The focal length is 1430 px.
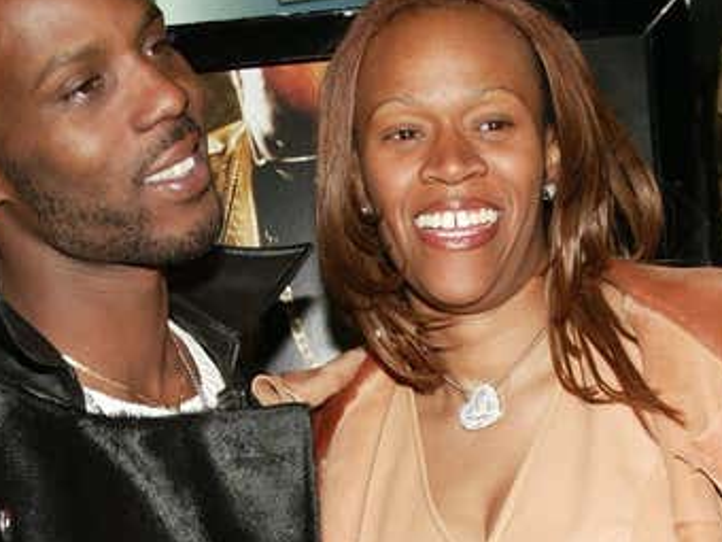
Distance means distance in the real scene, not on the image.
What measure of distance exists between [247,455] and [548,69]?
64 centimetres

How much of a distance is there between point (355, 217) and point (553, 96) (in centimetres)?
33

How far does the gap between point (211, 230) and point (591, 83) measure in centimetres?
55

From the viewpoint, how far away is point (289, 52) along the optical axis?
241 cm

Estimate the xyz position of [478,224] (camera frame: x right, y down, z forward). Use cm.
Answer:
(15, -6, 180)

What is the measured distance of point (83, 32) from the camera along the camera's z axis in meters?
1.88

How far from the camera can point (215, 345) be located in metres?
2.18

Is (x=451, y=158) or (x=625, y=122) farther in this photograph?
(x=625, y=122)

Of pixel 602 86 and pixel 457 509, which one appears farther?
pixel 602 86

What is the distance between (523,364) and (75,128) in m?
0.67

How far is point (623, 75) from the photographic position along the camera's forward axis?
7.64 ft

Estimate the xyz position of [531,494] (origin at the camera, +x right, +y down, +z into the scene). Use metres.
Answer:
(0.21, 0.28, 1.79)

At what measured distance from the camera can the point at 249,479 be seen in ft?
6.16

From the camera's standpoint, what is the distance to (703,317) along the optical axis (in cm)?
170

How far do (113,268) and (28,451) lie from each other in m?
0.31

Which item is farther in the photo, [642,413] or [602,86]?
[602,86]

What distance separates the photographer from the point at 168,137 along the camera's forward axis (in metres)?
1.90

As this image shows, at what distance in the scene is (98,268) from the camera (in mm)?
1946

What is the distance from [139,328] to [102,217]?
194 millimetres

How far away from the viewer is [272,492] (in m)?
1.90

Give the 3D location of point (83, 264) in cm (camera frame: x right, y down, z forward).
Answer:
(-38, -1, 194)
